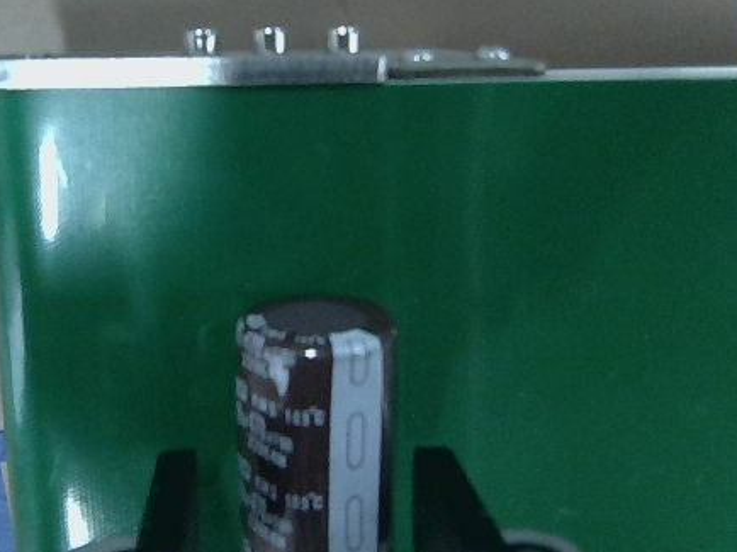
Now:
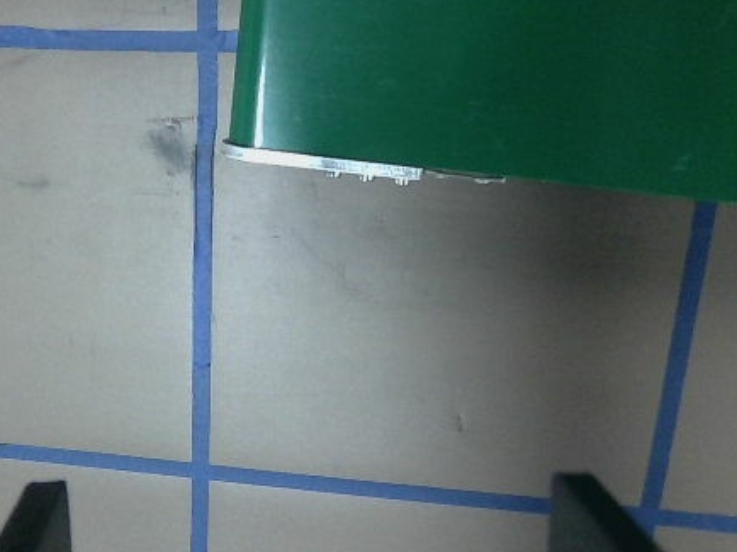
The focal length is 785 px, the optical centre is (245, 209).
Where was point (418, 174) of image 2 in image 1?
out of view
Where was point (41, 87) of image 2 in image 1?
out of view
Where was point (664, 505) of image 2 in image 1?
out of view
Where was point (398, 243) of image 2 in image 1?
out of view
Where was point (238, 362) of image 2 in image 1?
out of view
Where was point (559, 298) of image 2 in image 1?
out of view
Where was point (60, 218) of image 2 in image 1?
out of view
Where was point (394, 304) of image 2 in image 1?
out of view
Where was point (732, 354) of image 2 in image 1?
out of view
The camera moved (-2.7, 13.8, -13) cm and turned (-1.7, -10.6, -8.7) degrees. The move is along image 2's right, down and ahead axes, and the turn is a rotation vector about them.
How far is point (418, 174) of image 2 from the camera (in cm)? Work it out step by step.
Match in image 1: out of view, so can't triangulate
Depth: about 31.6 cm
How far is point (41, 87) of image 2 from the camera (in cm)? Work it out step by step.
Match in image 1: out of view, so can't triangulate
Depth: about 40.0 cm
